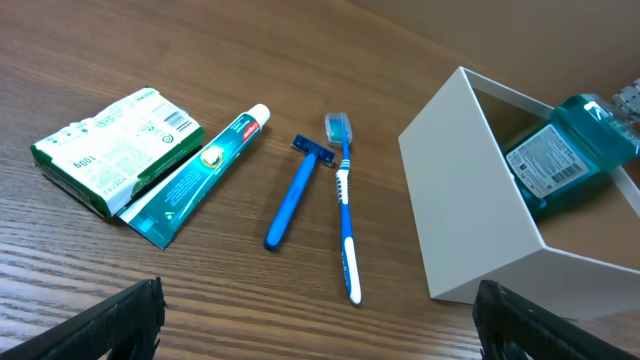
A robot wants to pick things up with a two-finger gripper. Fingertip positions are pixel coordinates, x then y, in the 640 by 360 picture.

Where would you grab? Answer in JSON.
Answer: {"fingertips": [[272, 191], [308, 209]]}

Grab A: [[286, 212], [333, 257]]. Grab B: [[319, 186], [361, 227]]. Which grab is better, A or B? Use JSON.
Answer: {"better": "B", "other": "finger_hits_object"}

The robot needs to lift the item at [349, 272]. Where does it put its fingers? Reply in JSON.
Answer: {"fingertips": [[322, 190], [353, 197]]}

